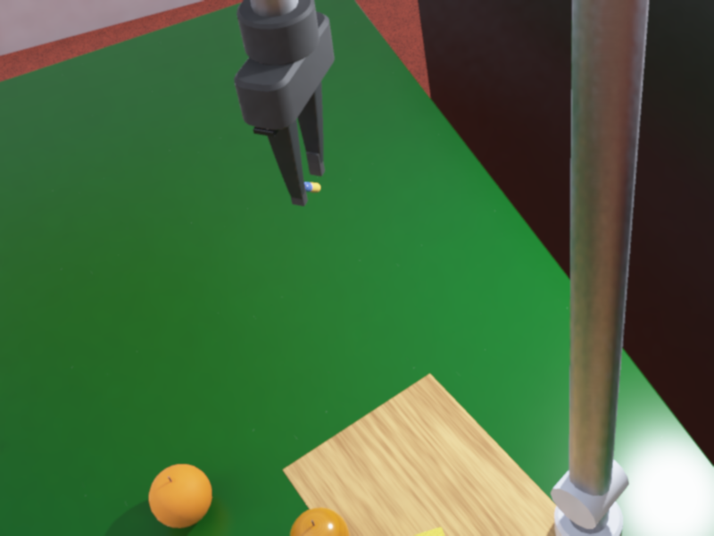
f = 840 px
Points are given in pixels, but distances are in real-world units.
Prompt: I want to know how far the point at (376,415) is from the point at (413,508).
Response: ~142 mm

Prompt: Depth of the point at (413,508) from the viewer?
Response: ~986 mm

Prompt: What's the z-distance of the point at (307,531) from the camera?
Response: ~922 mm

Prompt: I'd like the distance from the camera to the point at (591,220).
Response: ~574 mm

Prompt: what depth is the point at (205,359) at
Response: ~1206 mm

